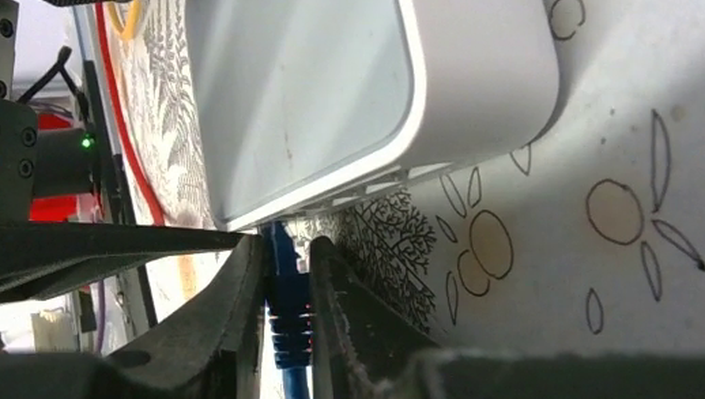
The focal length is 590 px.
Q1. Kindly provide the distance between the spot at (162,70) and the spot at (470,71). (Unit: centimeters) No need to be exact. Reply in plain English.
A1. approx 25 cm

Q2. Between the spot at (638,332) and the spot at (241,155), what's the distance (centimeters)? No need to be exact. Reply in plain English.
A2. It's about 8 cm.

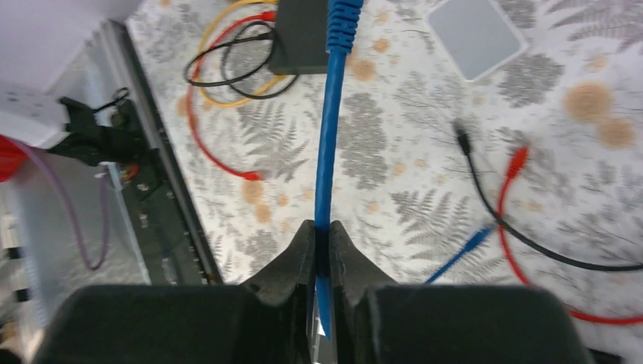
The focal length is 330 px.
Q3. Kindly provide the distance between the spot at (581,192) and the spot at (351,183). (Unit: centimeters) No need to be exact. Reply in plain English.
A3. approx 25 cm

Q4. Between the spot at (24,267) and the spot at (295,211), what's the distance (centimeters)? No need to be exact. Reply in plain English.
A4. It's about 75 cm.

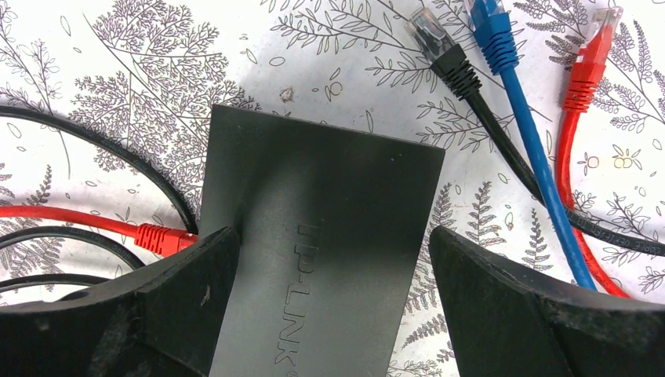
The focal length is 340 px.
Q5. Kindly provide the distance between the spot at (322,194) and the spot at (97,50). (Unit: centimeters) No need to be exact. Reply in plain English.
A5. approx 13 cm

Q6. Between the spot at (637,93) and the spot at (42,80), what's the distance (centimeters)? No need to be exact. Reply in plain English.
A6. It's about 29 cm.

